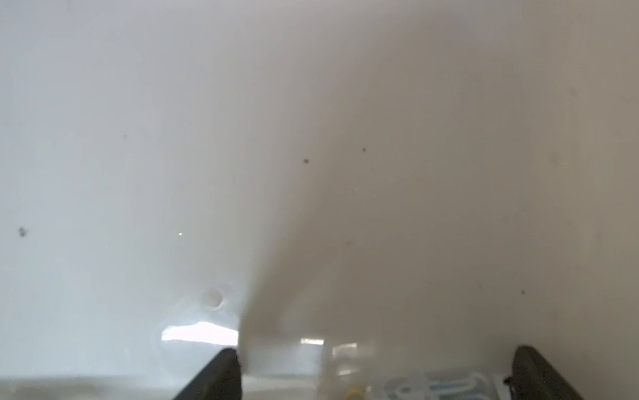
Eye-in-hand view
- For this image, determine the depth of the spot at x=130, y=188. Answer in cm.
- 9.9 centimetres
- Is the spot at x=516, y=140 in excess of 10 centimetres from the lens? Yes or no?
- no
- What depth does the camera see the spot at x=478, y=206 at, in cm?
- 8.7 centimetres
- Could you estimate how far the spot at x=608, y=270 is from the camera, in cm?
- 8.6 centimetres
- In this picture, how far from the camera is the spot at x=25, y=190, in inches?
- 4.0 inches
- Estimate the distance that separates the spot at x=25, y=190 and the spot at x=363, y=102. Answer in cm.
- 8.7 centimetres
